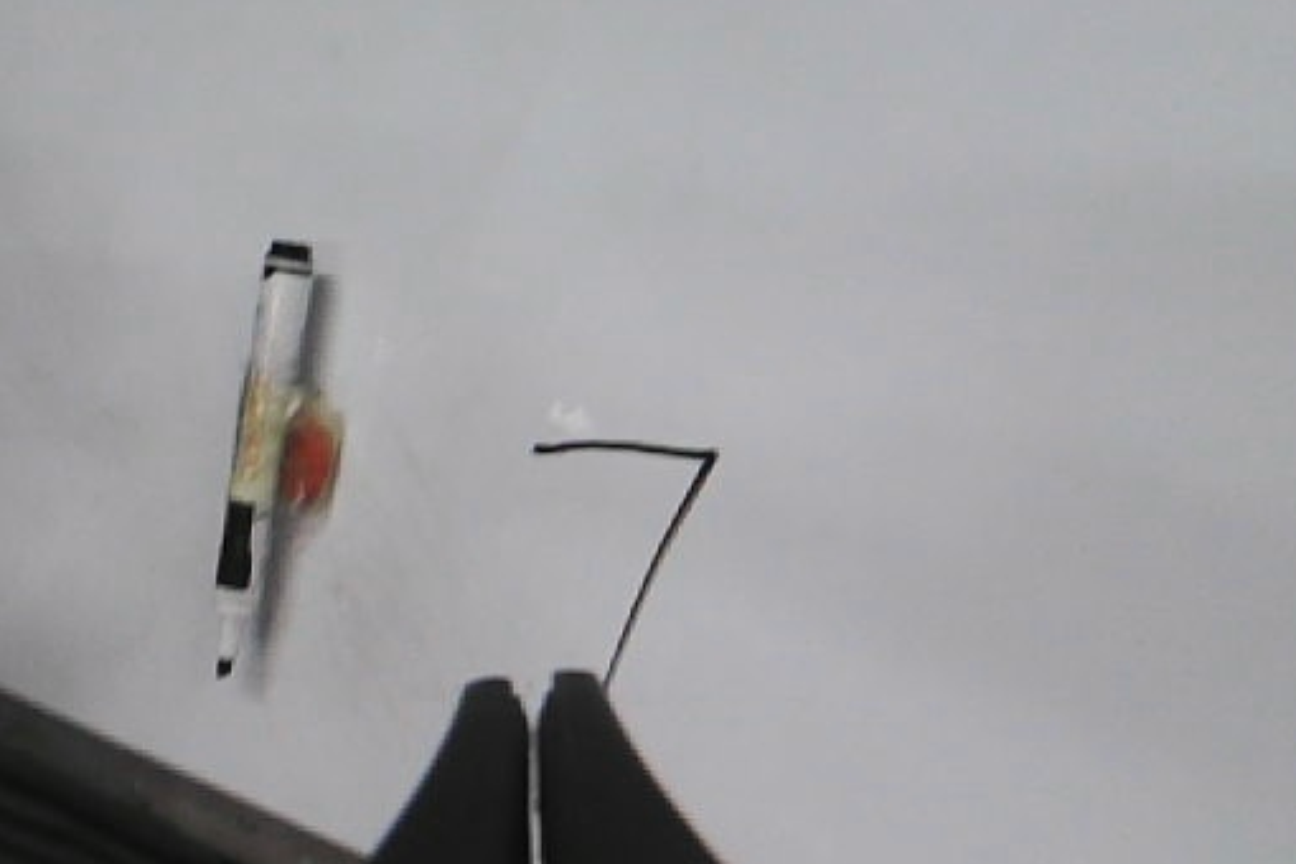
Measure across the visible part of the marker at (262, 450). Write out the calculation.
Physical size ≈ 13.9 cm
Opposite edges: (225, 675), (297, 244)
Size in pixels = √((297 - 225)² + (675 - 244)²) = 437 px
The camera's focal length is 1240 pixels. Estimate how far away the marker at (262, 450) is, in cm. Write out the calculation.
Distance from the camera = focal length × physical size / size in pixels = 1240 × 13.9 / 437 = 39.4 cm
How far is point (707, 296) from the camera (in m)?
0.334
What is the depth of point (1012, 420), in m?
0.292
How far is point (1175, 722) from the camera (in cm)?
27.4
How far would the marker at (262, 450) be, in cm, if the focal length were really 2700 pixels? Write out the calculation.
Distance from the camera = focal length × physical size / size in pixels = 2700 × 13.9 / 437 = 85.9 cm
